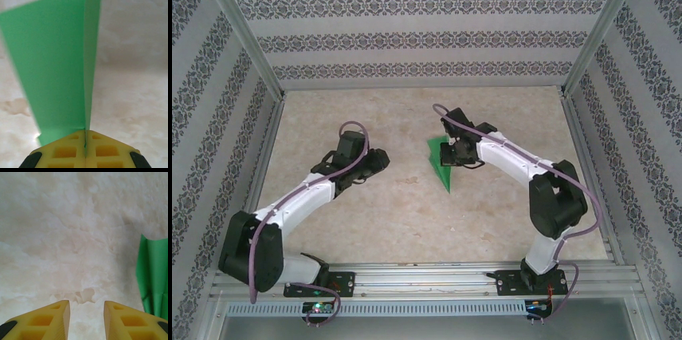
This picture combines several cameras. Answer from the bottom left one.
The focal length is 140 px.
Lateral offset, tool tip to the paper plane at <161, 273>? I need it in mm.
133 millimeters to the right
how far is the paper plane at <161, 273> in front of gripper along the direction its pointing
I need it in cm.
13.7 centimeters
